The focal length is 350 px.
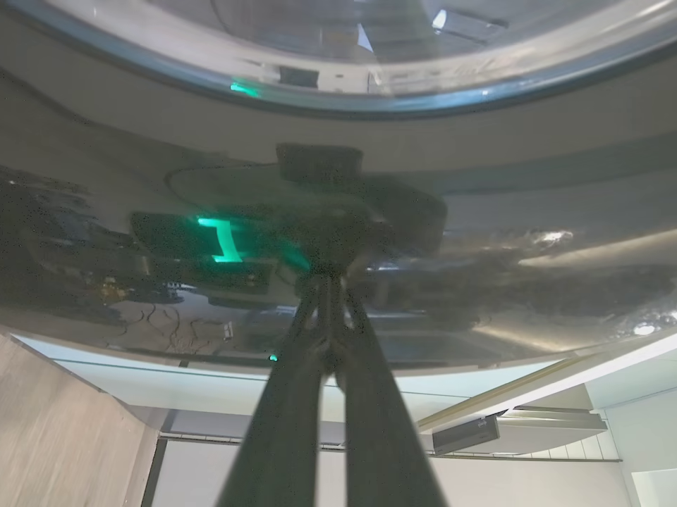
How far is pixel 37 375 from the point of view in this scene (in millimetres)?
756

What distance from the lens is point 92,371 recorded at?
719mm

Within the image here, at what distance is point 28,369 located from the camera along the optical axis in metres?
0.72

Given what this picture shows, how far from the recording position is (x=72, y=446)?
3.105ft

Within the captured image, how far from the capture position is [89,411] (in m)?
1.01

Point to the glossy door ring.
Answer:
(526,212)

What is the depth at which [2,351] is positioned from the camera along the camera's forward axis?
637mm

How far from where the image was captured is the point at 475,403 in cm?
68.2
